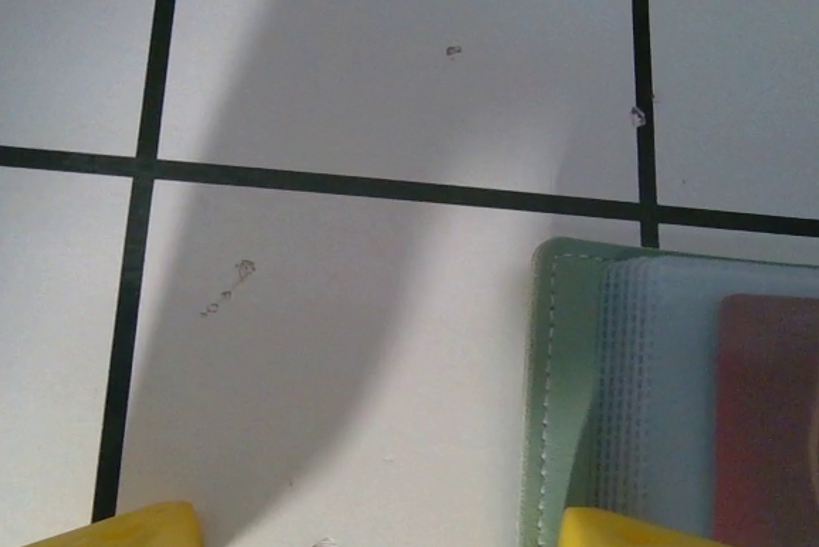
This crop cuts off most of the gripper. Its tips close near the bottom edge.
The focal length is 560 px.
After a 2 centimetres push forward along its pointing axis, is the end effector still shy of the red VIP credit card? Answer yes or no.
No

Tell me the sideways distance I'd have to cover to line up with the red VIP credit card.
6.8 centimetres to the right

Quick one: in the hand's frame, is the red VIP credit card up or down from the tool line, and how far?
1.4 centimetres up

